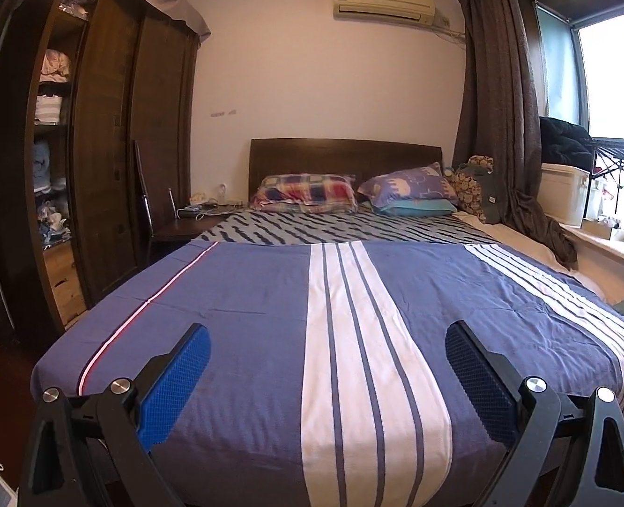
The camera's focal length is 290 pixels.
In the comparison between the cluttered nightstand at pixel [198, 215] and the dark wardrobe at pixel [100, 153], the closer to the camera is the dark wardrobe.
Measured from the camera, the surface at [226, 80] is one hundred ninety-four centimetres away.
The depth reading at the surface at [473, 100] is one hundred seventy-four centimetres.
